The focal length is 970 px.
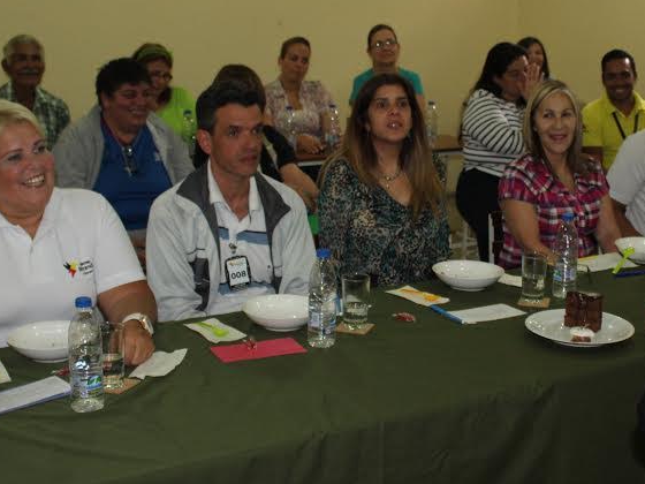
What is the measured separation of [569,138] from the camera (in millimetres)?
3460

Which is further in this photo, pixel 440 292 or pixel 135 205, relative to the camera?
pixel 135 205

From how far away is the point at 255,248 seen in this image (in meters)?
2.98

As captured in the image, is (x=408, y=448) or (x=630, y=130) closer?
(x=408, y=448)

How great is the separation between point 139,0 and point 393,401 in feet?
17.2

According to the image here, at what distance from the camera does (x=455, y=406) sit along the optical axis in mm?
2052

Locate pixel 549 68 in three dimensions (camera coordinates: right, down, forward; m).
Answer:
(1.90, -1.46, 7.94)

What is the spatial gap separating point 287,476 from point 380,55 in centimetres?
496

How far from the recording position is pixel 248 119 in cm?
291

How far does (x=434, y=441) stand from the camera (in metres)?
2.03

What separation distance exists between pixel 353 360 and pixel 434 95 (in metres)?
5.95

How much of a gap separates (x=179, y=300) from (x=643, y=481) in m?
1.40

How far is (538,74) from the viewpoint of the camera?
5.55m

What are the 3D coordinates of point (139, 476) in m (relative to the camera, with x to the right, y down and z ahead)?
(-0.32, 0.41, 1.74)

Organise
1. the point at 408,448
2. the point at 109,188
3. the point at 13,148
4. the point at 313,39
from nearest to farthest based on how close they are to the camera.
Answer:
the point at 408,448, the point at 13,148, the point at 109,188, the point at 313,39

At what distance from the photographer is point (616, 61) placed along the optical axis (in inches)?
213

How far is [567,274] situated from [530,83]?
2520mm

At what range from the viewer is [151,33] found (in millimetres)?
6787

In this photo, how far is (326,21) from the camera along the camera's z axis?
291 inches

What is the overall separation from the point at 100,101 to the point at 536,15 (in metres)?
4.81

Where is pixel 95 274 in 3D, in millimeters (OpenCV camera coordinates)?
(-605, 87, 2670)

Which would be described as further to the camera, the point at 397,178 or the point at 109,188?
the point at 109,188

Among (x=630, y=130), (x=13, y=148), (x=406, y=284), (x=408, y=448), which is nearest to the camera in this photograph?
(x=408, y=448)
